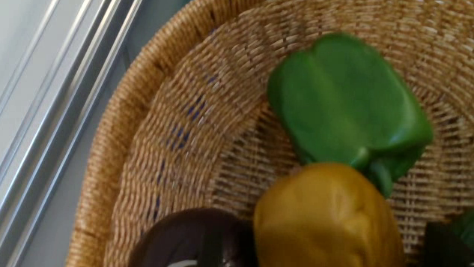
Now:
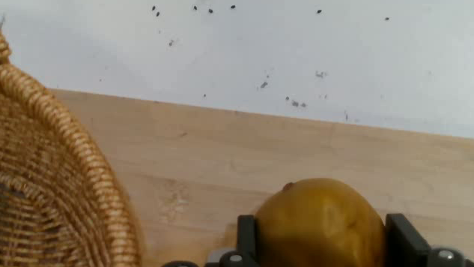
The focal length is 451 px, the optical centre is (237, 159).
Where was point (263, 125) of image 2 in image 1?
out of view
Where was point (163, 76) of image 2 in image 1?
out of view
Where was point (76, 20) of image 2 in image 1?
out of view
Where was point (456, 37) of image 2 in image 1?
out of view
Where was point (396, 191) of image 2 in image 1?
out of view
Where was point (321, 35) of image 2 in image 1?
out of view
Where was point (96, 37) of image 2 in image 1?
out of view
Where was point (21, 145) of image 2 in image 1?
[419, 46]
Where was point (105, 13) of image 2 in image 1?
out of view
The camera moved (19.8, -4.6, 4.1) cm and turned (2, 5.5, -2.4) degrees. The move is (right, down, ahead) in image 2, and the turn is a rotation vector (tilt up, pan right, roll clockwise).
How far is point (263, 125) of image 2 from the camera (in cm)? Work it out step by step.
Match in image 1: out of view, so can't triangulate
Depth by eye ≈ 25.9 cm
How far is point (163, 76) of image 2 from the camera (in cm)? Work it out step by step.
Match in image 1: out of view, so can't triangulate
Depth by eye ≈ 29.5 cm
